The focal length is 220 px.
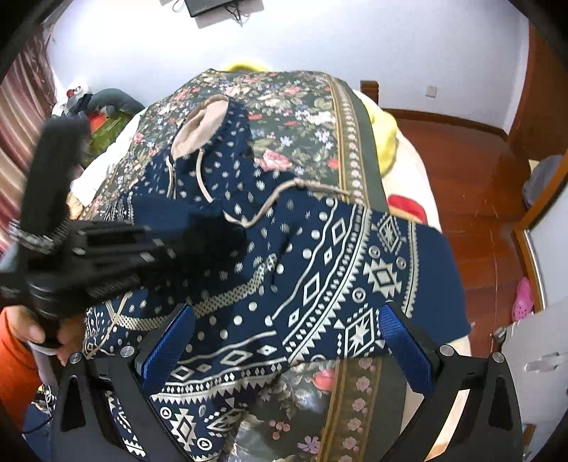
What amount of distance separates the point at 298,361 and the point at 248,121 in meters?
0.382

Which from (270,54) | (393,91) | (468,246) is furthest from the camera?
(393,91)

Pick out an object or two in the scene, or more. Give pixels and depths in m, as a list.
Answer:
- hoodie (320, 249): 0.196 m

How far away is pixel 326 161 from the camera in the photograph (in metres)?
0.308

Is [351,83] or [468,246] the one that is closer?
[468,246]

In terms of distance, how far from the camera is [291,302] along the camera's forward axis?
18.1cm

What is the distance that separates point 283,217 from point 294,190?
0.036m

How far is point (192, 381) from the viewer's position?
0.494ft

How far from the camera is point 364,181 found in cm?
28.3

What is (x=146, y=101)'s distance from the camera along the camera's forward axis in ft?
3.897

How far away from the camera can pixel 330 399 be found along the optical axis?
13.4cm

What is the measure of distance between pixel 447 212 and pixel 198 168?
1070 millimetres

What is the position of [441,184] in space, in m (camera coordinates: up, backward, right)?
(0.294, -0.923, 0.834)

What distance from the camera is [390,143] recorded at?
32.8cm

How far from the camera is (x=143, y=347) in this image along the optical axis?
6.6cm

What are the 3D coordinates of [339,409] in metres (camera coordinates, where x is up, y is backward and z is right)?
(-0.132, -0.128, 0.042)

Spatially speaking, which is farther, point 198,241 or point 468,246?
point 468,246

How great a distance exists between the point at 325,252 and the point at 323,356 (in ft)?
0.296
